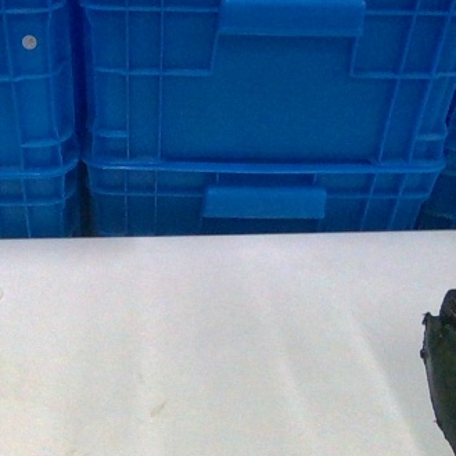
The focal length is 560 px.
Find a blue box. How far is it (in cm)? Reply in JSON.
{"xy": [171, 198], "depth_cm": 49.3}
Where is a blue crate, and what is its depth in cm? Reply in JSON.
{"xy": [315, 49], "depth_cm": 42.8}
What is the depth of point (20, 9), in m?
0.39
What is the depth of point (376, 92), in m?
0.45
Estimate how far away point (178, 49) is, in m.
0.43
